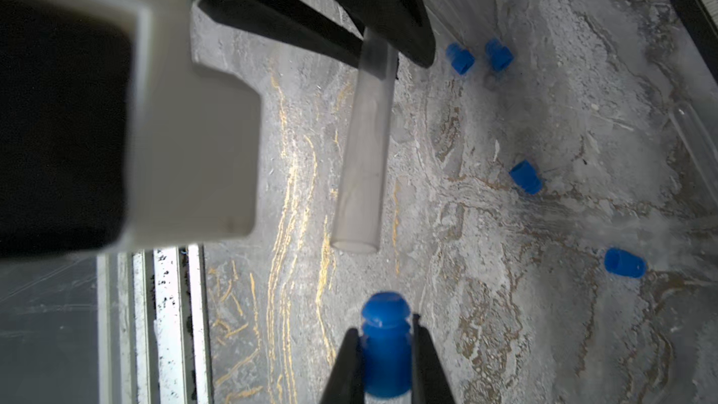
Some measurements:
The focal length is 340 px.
I'm curious how wide the blue stopper is. [cm] 1.2 centimetres
I want to know how far the marble tabletop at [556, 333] is from the camera. [cm] 23.4 centimetres
Estimate the distance between the camera and the blue stopper. [cm] 8.4 centimetres
The marble tabletop and the blue stopper at [387, 356]: distance? [cm] 19.9 centimetres
